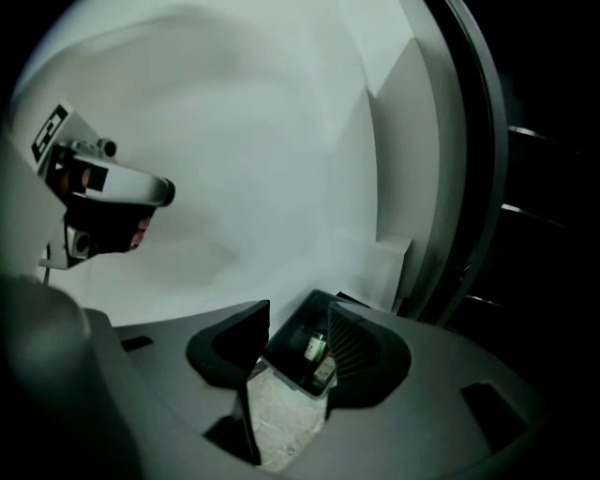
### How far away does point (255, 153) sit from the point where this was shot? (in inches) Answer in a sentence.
In camera coordinates, point (255, 153) has a depth of 11.2 in.

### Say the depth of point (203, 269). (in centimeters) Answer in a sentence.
From the lens, point (203, 269) is about 26.7 cm away.

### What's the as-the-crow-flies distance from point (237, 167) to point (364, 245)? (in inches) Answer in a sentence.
The estimated distance from point (364, 245) to point (237, 167) is 17.4 in.

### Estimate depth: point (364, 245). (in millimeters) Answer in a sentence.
The distance from the camera to point (364, 245) is 465 mm.

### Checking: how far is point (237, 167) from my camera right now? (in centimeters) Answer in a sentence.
Point (237, 167) has a depth from the camera of 27.0 cm.

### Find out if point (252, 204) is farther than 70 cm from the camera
Nope

